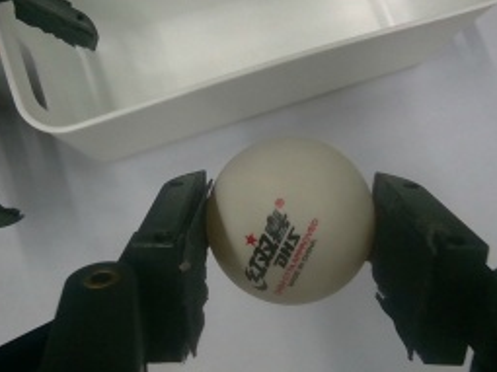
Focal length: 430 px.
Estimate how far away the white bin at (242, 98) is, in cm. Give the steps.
Real span ~ 26.7 cm
Edges: (2, 55), (429, 55)
Span in pixels = 429 - 2 = 427 px
Depth = focal length * real span / span in pixels = 430 * 26.7 / 427 = 26.9 cm
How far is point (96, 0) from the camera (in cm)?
26.2
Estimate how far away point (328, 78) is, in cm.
27.3
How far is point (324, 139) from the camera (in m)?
0.311
